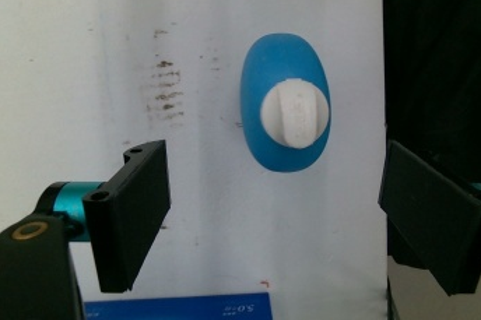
Operator: The white cap at (295, 106) — how wide is it in reality? Report lengths in centimetres. Reply in plain English.
Robot: Somewhere near 3.1 centimetres.
Operator: How far away does the white cap at (295, 106) sit from the point where this was shot? Report lengths in centimetres. Reply in plain English.
Robot: 13.8 centimetres or so.
